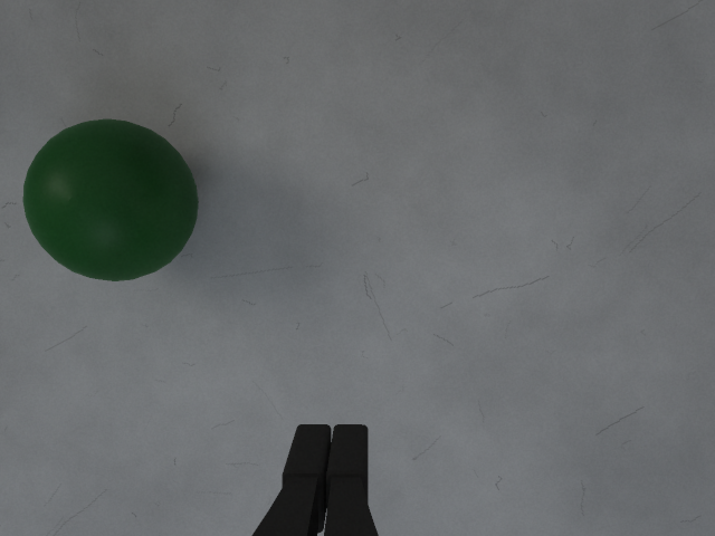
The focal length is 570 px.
Operator: please estimate depth for the ball near (111, 200)
(1) 96 mm
(2) 177 mm
Robot: 2
Operator: how far is it the surface at (13, 517) to the ball near (111, 200)
(1) 168 mm
(2) 296 mm
Robot: 1
Operator: The surface at (565, 112) is less than 300 mm from camera, true?
(1) Yes
(2) No
Robot: 1
